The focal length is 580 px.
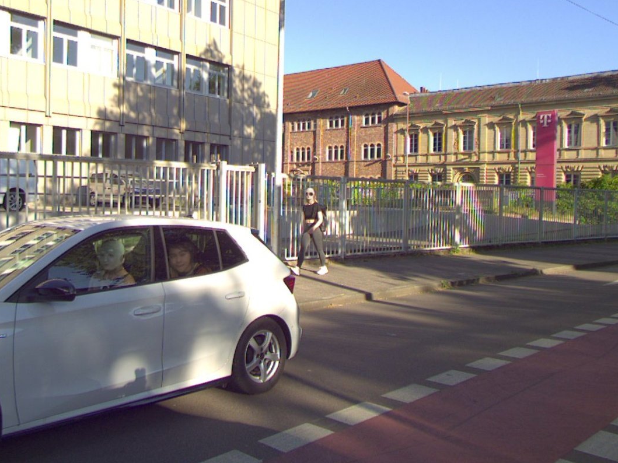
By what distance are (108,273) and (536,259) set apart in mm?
14131

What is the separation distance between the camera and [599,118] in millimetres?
53216

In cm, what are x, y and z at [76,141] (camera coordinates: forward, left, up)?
(2925, 1238, 457)

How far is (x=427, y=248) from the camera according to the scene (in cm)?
1628

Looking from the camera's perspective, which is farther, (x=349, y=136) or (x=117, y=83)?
(x=349, y=136)

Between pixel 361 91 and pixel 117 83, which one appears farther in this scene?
pixel 361 91

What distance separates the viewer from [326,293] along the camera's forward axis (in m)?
9.56

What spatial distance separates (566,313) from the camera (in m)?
8.90

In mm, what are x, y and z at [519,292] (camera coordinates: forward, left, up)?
(10991, -3570, -1000)

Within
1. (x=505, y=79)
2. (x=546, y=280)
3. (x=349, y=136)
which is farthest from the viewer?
(x=349, y=136)

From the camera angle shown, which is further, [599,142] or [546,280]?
[599,142]

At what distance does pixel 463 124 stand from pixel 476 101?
7.65ft

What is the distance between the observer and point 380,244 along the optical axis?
17.7 metres

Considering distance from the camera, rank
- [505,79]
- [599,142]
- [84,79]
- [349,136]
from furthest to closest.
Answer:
1. [349,136]
2. [505,79]
3. [599,142]
4. [84,79]

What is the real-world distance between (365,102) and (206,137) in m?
31.9

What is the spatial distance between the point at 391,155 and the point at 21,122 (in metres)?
43.6

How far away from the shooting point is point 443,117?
60511 millimetres

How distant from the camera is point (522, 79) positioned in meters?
60.8

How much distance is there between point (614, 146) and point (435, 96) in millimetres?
17653

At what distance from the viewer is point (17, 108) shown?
26.0 meters

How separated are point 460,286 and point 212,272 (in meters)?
7.95

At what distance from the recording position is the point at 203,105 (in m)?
36.8

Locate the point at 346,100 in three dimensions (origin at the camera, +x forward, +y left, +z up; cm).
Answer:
(6640, -397, 1431)
